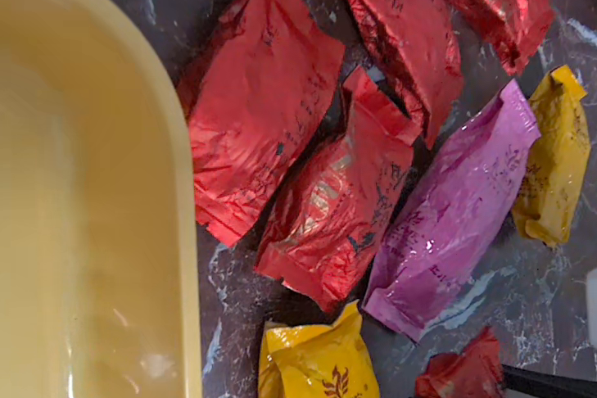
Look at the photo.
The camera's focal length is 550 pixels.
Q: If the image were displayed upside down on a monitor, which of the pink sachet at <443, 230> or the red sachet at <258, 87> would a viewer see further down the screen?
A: The red sachet.
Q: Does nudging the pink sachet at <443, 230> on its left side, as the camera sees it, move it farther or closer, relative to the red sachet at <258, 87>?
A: Farther.
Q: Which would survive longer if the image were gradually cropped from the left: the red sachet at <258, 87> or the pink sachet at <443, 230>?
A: The pink sachet.
